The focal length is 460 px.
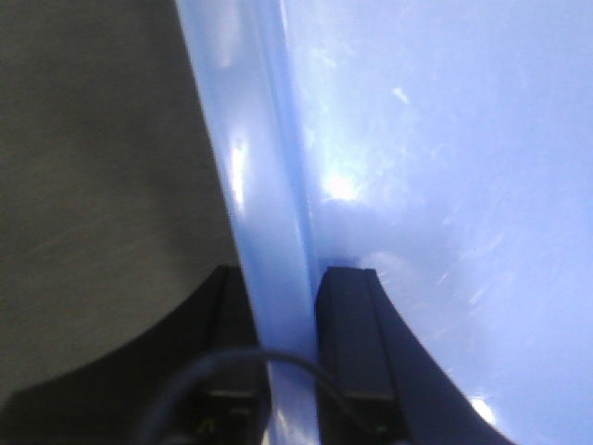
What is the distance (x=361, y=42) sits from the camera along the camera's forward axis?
11.3cm

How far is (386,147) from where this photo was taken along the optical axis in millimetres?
122

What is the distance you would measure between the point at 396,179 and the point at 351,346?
0.058 meters

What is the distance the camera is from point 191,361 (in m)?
0.070

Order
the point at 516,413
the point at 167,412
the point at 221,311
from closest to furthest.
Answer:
1. the point at 167,412
2. the point at 221,311
3. the point at 516,413

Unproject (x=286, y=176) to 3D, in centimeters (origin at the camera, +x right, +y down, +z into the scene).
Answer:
(0.0, -0.7, 11.6)

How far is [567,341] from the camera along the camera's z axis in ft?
0.454

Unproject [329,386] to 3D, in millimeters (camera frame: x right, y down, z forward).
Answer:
(7, 29, 72)

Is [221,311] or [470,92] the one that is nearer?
[221,311]

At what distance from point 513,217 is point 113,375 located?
0.357ft

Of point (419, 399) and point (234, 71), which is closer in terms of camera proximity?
point (419, 399)

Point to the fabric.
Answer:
(92, 138)

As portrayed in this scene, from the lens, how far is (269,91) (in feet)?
0.367

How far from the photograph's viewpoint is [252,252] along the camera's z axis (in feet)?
0.317

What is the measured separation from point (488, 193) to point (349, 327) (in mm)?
64

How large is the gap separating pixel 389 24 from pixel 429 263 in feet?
0.215

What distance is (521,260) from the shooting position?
13.1cm

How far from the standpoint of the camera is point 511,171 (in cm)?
12.3
